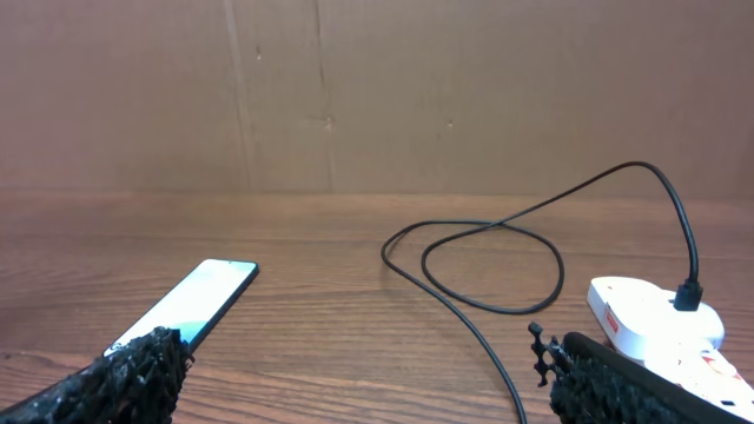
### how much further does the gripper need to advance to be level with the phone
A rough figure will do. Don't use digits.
twenty-five centimetres

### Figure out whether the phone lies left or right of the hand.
left

